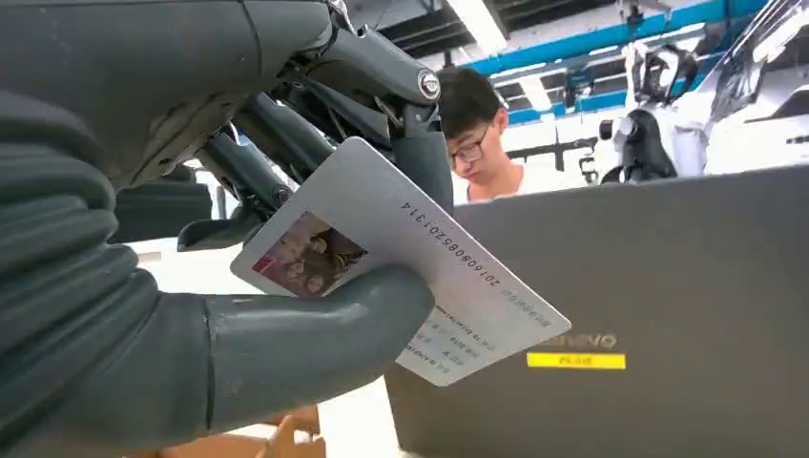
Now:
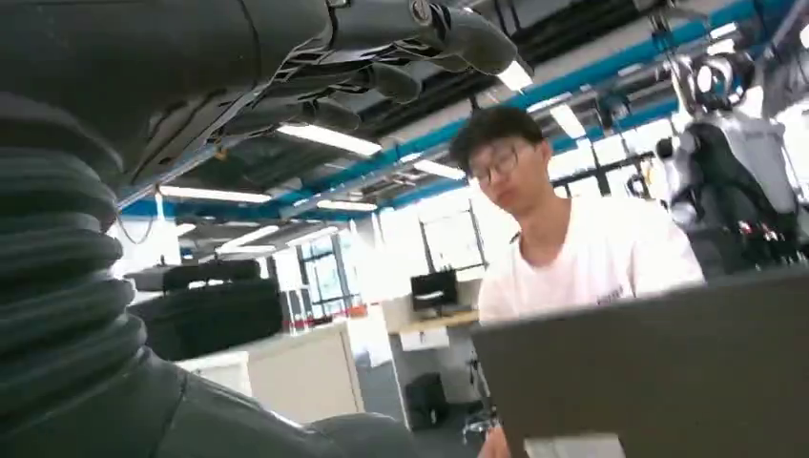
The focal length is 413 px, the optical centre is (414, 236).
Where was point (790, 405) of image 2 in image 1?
[570, 285]
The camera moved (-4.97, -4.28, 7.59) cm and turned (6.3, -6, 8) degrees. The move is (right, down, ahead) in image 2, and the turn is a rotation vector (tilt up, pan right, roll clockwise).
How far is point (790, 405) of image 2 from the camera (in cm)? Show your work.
In image 1: (570, 285)
Lens distortion: small
Without the rotation = (570, 285) rotated by (-6.3, 6, -8) degrees = (634, 308)
Shift in x = 634 - 790 = -156 px
Pixels from centre = 634 - 414 = 220 px
Depth = (focal length * move right - pixels from centre * move ahead) / shift = (413 * (-4.97) - 220 * 7.59) / (-156) = (-2052.61 - 1669.8) / (-156) = -3722.41 / (-156) = 23.9 cm
